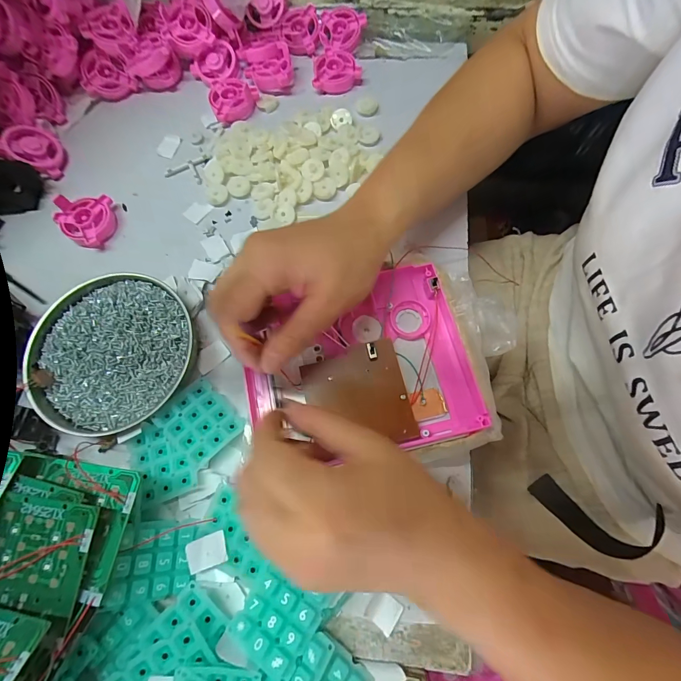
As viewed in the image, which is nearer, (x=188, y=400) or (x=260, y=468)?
(x=260, y=468)

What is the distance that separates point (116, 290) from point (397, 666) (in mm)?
358

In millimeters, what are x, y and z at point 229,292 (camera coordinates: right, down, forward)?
(-61, -27, 192)

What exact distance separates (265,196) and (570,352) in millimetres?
319

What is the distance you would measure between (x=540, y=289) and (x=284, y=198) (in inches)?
10.97

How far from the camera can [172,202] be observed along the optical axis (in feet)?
1.172

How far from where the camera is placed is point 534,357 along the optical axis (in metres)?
0.349

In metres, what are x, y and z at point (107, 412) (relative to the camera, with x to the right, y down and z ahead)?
(-0.193, 0.060, 0.288)

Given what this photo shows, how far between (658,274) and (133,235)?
1.367 feet

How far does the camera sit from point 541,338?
34.2cm

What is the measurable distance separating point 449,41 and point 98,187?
1.412ft

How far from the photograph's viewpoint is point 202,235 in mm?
344

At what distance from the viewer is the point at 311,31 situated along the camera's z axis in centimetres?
40.9

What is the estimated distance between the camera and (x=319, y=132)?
36.6cm

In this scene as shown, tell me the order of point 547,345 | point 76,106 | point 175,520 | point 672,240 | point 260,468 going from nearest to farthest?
point 260,468 → point 672,240 → point 175,520 → point 547,345 → point 76,106

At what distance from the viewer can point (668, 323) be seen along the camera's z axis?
7.30 inches

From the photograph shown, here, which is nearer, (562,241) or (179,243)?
(179,243)

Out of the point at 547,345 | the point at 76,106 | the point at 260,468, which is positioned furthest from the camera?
the point at 76,106

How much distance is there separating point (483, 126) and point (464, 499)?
0.934ft

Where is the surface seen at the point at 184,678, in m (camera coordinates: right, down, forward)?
(-0.091, 0.197, 0.205)

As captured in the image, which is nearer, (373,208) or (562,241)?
(373,208)

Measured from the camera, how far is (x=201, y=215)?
35.1 cm

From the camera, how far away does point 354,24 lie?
40.1 centimetres
